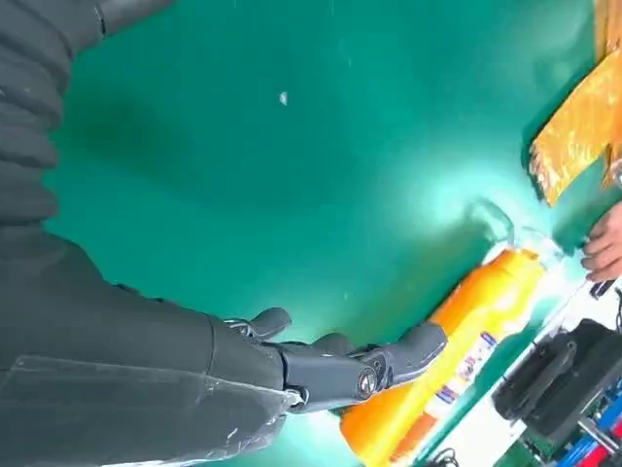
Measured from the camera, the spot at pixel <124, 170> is 21.1 centimetres away.
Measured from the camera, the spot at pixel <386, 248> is 35.7 centimetres away.
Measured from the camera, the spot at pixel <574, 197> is 51.1 centimetres away.
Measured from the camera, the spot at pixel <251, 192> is 25.5 centimetres away.
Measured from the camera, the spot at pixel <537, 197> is 45.7 centimetres away.
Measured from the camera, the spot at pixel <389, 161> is 30.4 centimetres away.
